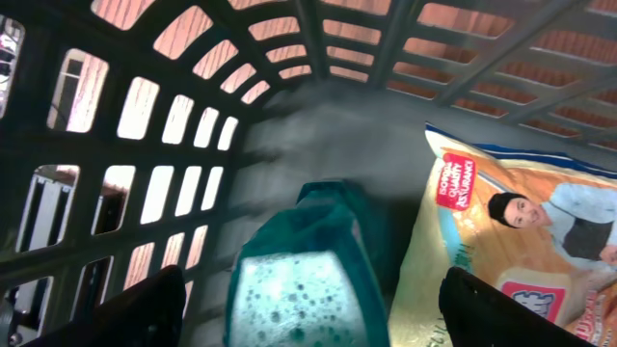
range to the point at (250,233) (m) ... 0.201
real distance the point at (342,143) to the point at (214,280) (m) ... 0.121
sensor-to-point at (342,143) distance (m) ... 0.191
